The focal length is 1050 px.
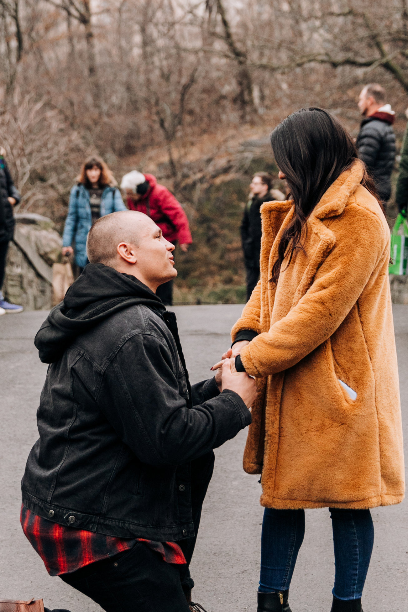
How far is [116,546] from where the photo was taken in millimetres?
2894

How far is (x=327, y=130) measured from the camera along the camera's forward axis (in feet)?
10.2

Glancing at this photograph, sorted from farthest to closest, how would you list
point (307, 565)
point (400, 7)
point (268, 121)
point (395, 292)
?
point (268, 121)
point (400, 7)
point (395, 292)
point (307, 565)

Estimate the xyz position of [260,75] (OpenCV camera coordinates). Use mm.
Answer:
(1323, -5325, 23877)

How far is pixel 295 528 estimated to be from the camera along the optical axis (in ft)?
10.6

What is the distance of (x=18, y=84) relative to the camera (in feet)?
69.9

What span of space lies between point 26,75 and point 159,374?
874 inches

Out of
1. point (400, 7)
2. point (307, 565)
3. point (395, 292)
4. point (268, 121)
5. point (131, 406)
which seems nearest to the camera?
point (131, 406)

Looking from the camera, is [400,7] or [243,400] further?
[400,7]

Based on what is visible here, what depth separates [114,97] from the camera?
24.2 metres

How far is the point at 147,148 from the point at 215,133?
5.22 feet

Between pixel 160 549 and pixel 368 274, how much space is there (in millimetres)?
973

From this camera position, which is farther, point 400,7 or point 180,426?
point 400,7

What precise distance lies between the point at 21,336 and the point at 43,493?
19.2 feet

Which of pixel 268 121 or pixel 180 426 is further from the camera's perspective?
pixel 268 121

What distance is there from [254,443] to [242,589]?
83 cm

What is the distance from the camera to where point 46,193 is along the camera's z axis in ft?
62.2

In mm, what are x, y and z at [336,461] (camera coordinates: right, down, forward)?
(378, 441, 3066)

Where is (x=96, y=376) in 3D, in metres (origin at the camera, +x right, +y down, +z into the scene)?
(-0.29, 0.19, 2.87)

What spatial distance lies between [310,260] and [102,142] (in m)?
20.9

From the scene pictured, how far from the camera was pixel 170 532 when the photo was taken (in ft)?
9.80

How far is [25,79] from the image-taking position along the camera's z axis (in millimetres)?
23739

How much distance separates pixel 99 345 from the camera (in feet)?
9.44
